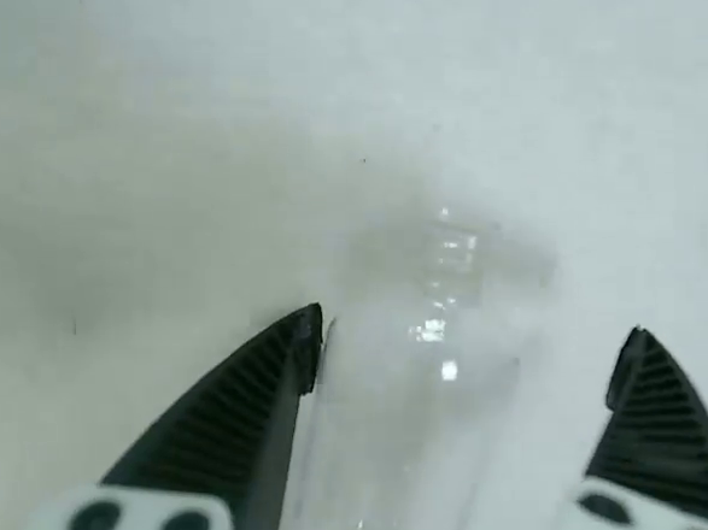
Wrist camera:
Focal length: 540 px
**What distance separates pixel column 443, row 341 from the camera?
(A) 26.5 inches
(B) 5.7 inches
(C) 9.5 inches
(D) 15.9 inches**
B

**Depth of pixel column 363, row 469 from the viewer?
(A) 6.1 inches
(B) 3.8 inches**
A

**Looking at this photo, is pixel column 649, row 347 or pixel column 499, row 206 farther from where the picture was taken?
(A) pixel column 649, row 347
(B) pixel column 499, row 206**
B

**What's the camera's distance to pixel column 458, row 386?
(A) 8.4 inches
(B) 5.9 inches**
B

**How far from the camera would you say pixel column 11, row 149 is?
(A) 8.0 inches
(B) 2.9 inches
(C) 13.3 inches
(D) 4.9 inches**
D

**What is the distance between the camera and pixel column 466, row 511?
(A) 6.4 inches
(B) 3.0 inches**
A

**how far pixel column 11, row 149 from pixel column 458, row 386
(A) 4.8 inches
(B) 7.6 inches**
A

